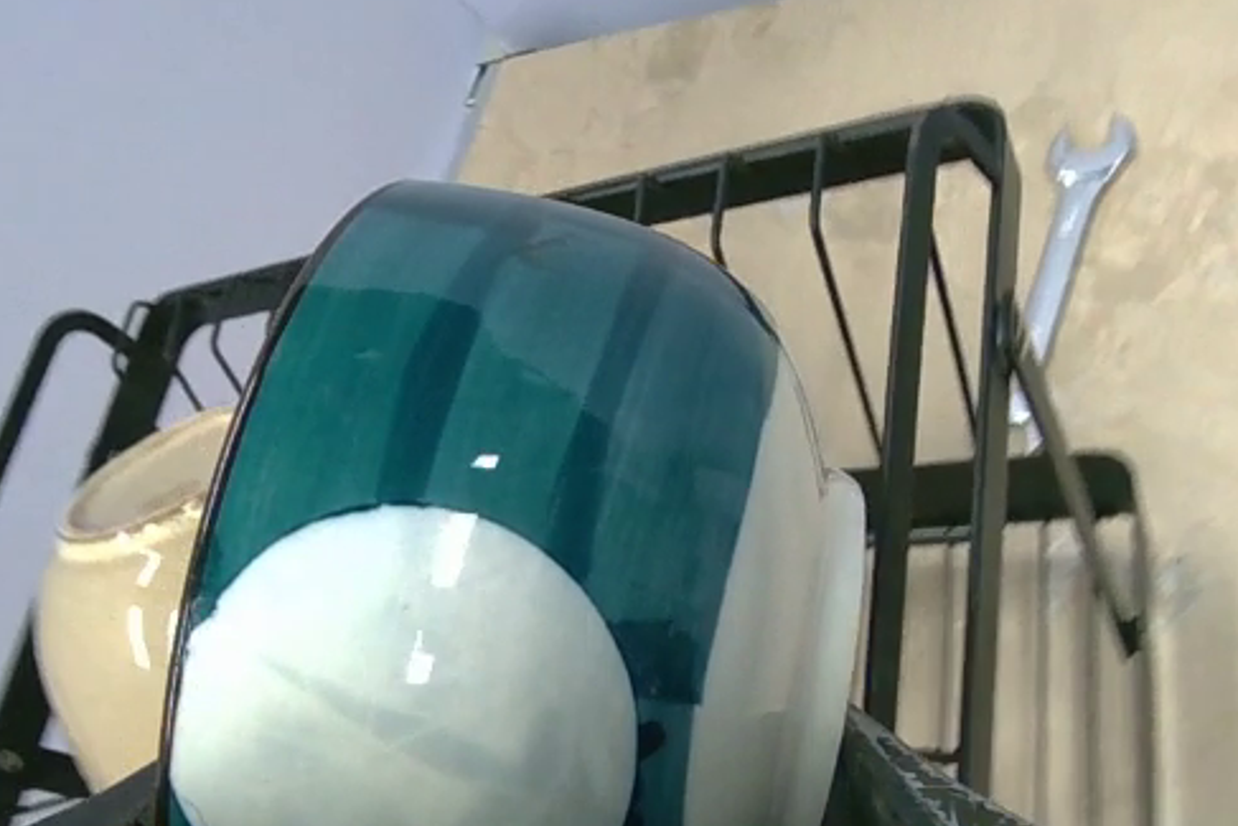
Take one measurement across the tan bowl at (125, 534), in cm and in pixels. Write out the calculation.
Actual size ≈ 7.9 cm
Edge pixels: (77, 763), (150, 438)
Apparent size = √((150 - 77)² + (763 - 438)²) = 333 px
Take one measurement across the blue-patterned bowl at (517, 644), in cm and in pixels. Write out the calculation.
Actual size ≈ 6.3 cm
Edge pixels: (189, 587), (842, 706)
Apparent size = √((842 - 189)² + (706 - 587)²) = 664 px
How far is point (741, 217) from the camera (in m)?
0.582
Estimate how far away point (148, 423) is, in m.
0.352
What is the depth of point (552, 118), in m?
0.698
